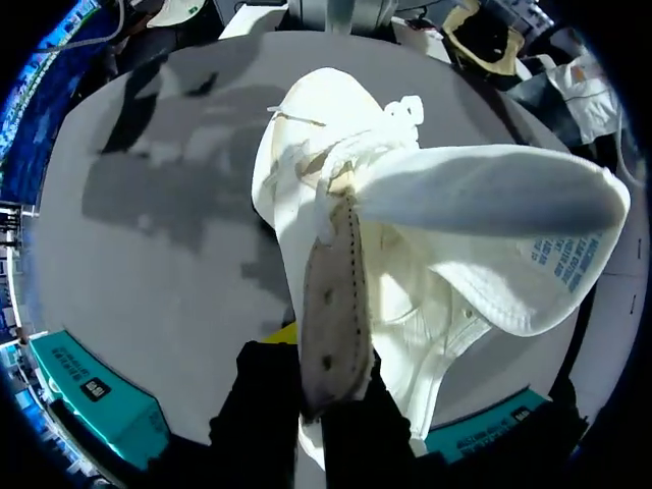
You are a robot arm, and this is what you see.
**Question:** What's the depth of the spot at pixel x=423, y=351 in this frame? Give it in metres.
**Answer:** 0.209 metres.

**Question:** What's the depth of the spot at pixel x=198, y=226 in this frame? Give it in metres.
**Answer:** 0.210 metres.

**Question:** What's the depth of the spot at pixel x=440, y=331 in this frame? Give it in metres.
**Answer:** 0.207 metres.

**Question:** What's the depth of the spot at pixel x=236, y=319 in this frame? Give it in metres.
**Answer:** 0.210 metres.

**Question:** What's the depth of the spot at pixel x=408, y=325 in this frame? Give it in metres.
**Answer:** 0.204 metres.

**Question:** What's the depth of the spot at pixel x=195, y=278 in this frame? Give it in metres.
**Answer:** 0.210 metres.

